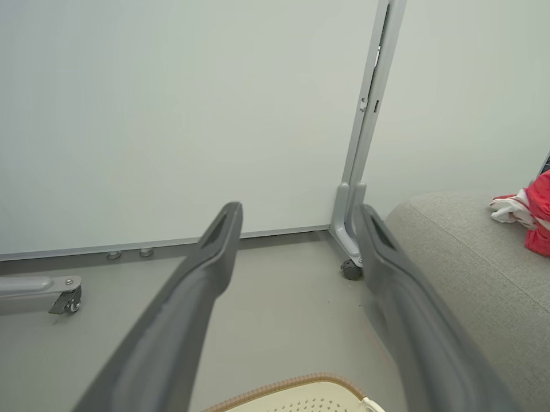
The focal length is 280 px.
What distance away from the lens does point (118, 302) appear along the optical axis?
0.695 metres

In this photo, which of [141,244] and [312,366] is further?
[141,244]

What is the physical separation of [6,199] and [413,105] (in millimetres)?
1071

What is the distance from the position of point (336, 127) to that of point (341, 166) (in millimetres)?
124

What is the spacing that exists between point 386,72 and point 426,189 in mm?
468

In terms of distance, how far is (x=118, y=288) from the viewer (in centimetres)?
73.4

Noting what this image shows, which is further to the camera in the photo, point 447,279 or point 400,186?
point 400,186

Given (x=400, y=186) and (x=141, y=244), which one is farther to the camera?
(x=400, y=186)

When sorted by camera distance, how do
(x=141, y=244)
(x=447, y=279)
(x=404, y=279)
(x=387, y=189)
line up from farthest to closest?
(x=387, y=189), (x=141, y=244), (x=447, y=279), (x=404, y=279)

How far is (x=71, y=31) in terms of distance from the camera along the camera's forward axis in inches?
20.42

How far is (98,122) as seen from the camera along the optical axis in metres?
0.608

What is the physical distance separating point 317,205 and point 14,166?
0.751m

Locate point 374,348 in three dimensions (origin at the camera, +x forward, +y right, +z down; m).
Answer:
(0.641, 0.230, 0.330)

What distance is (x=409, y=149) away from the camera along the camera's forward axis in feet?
2.927

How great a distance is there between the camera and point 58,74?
0.546m

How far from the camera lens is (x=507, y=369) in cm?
36.1

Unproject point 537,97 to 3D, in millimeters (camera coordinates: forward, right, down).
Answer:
(937, 963, -398)

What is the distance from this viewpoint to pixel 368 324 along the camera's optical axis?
0.698m

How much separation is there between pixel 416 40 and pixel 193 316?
0.905 m

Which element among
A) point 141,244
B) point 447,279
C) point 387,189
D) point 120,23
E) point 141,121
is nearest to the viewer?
point 447,279

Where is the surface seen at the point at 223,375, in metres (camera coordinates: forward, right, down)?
(0.573, -0.101, 0.339)

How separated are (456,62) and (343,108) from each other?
387mm

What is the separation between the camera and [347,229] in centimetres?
93.6
